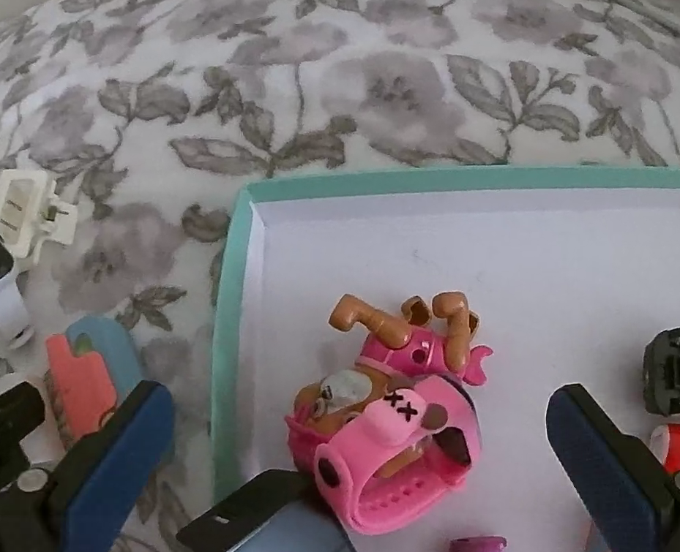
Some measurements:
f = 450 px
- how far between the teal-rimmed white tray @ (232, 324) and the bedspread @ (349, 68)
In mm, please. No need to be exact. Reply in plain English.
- I'd say 154 millimetres.
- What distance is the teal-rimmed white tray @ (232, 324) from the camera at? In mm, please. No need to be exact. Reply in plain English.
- About 162 millimetres.
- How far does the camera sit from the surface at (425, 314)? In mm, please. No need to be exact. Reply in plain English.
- 168 millimetres or so.
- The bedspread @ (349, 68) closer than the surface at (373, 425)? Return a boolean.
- False
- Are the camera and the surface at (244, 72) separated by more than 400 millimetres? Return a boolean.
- False
